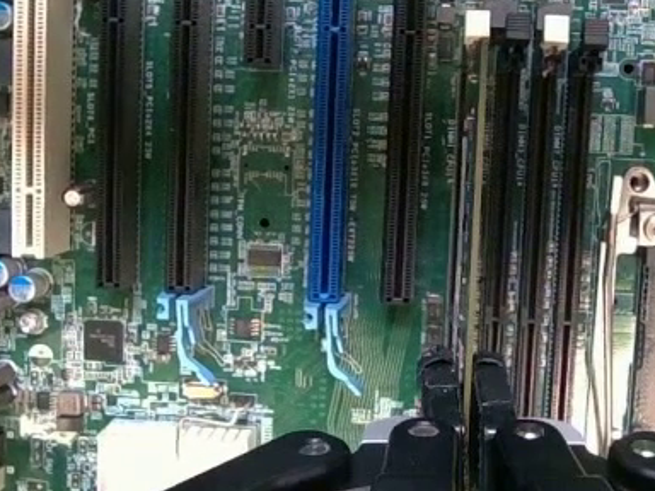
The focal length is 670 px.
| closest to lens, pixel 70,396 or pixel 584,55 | pixel 584,55 |
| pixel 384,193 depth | 0.192 m |
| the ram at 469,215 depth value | 0.187 m |
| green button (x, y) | not in this picture |
